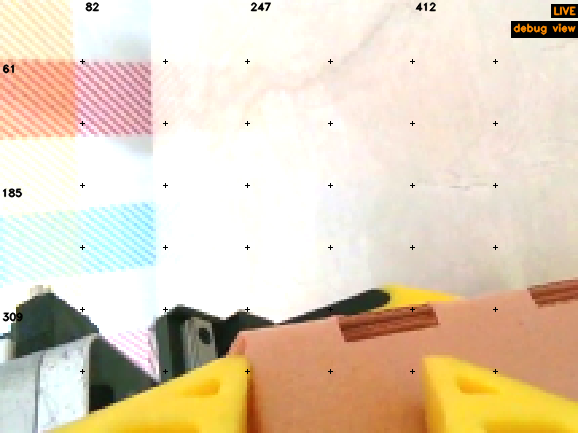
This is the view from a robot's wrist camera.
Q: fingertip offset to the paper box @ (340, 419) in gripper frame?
0 mm to the left, 3 mm down and 3 mm back, relative to the hand.
